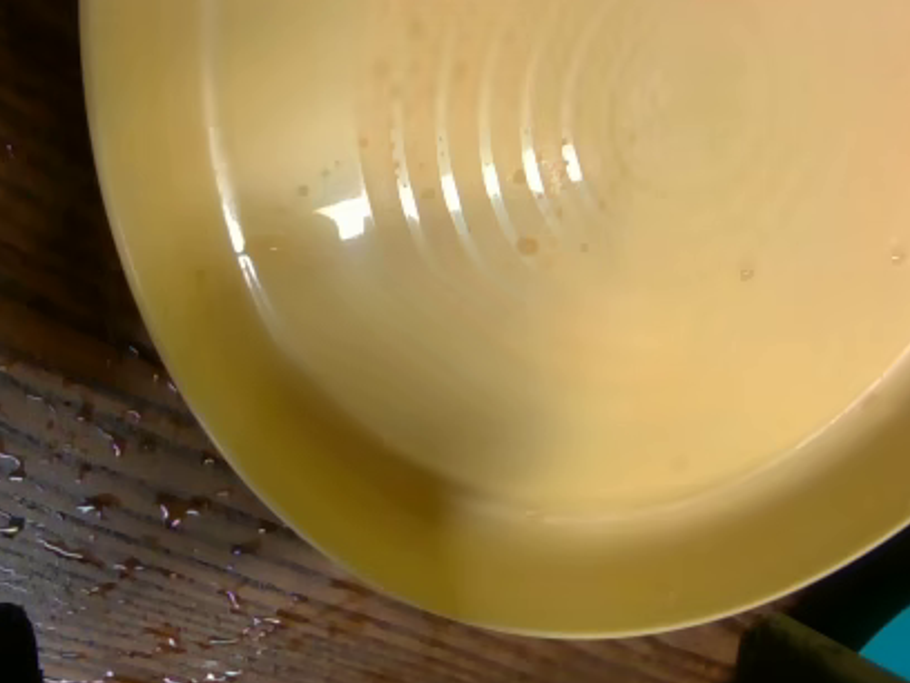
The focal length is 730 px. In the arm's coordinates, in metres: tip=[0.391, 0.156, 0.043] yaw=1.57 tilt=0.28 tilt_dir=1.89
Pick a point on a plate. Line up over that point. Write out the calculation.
Plate: at (630, 275)
Where the gripper would land: (335, 524)
Error right in the picture: about 0.061 m
Error up in the picture: about 0.037 m
Picture right, in the arm's axes = (cos(yaw), sin(yaw)) = (cos(1.57), sin(1.57)) = (0.001, 1.000)
Picture up, in the arm's axes = (-sin(yaw), cos(yaw)) = (-1.000, 0.001)
Move = error right * picture right + error up * picture up = 0.061 * (0.001, 1.000) + 0.037 * (-1.000, 0.001) = (-0.037, 0.061) m
Target = tip + move = (0.391, 0.156) + (-0.037, 0.061) = (0.354, 0.217) m
Distance to move = sqrt((-0.037)^2 + 0.061^2) = 0.071 m
Lined up already (within 0.02 m)? 0.071 >= 0.02, so no
